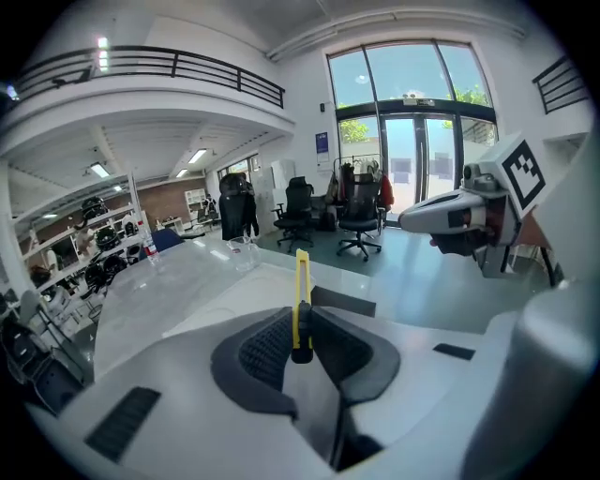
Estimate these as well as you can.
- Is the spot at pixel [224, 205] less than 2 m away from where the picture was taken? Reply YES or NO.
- YES.
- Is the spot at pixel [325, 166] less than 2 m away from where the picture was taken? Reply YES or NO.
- NO.
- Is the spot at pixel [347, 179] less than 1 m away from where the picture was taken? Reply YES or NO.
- NO.
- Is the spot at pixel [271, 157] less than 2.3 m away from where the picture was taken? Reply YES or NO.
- NO.
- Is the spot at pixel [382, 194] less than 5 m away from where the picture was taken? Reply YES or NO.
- YES.
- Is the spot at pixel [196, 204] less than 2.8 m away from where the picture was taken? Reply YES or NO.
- NO.
